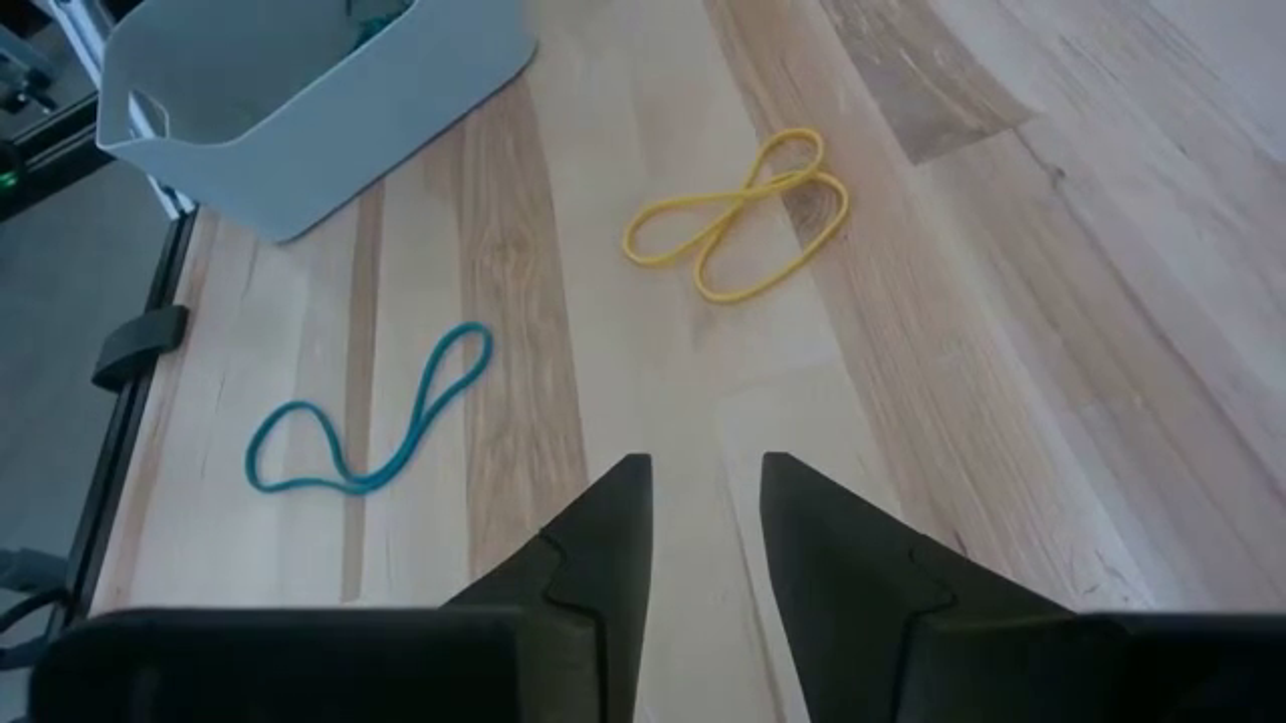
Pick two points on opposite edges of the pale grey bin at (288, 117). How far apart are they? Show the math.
Real size: about 16.0 cm
Edge pixels: (99, 120), (453, 120)
Apparent size = 453 - 99 = 354 px
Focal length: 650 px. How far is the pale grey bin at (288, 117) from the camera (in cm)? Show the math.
Depth = focal length * real size / apparent size = 650 * 16.0 / 354 = 29.4 cm
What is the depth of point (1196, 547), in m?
0.145
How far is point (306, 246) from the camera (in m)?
0.330
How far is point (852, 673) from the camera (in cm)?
7.0
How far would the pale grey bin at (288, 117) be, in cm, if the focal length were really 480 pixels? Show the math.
Depth = focal length * real size / apparent size = 480 * 16.0 / 354 = 21.7 cm
